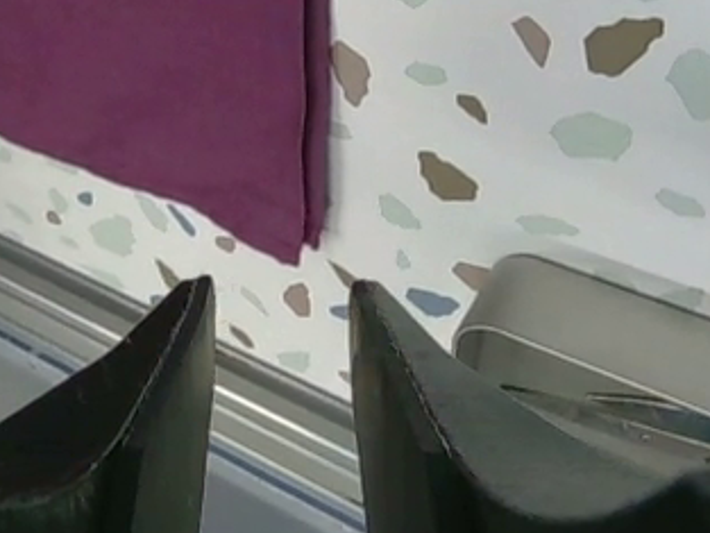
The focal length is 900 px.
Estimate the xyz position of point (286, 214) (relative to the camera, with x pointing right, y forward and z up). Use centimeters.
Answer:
(-2.2, 28.8, 1.7)

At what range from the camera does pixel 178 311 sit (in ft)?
0.395

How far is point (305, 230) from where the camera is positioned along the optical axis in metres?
0.289

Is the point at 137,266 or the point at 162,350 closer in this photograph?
the point at 162,350

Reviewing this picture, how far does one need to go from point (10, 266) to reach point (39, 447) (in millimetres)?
405

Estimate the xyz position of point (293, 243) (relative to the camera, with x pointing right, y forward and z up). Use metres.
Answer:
(-0.020, 0.293, 0.008)

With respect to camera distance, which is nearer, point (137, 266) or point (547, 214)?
point (547, 214)

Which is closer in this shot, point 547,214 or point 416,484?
point 416,484

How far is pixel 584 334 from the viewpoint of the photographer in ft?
0.784

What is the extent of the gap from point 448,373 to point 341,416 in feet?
0.958

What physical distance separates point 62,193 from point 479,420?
0.315 m

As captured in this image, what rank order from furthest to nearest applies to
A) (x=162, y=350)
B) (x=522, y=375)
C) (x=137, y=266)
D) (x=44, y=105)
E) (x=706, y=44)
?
(x=137, y=266) → (x=44, y=105) → (x=522, y=375) → (x=706, y=44) → (x=162, y=350)

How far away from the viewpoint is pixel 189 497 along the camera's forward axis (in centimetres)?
10.8

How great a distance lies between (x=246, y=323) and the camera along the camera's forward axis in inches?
14.50

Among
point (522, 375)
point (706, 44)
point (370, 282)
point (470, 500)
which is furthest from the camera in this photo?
point (522, 375)

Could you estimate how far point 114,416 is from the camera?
0.281 feet

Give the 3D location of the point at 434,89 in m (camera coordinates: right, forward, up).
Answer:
(0.021, 0.232, 0.046)

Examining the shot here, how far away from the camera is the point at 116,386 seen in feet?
0.307

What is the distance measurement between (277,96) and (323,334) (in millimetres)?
117

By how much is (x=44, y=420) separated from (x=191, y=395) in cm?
2.6

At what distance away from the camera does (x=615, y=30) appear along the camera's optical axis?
0.642 ft

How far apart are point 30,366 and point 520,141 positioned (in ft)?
1.258

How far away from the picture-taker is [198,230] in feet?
1.102
